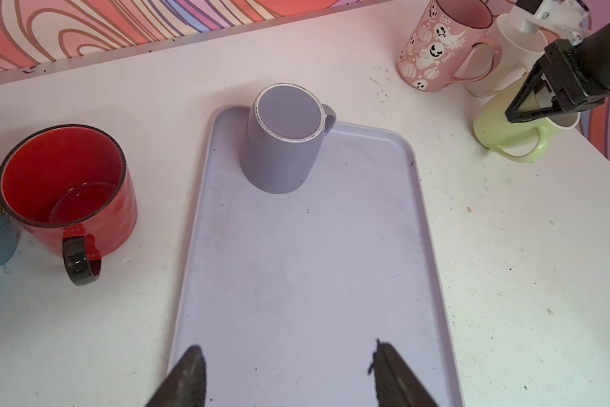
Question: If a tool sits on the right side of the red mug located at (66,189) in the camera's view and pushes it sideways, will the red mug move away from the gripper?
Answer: Yes.

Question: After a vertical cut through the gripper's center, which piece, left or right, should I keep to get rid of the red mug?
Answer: Right.

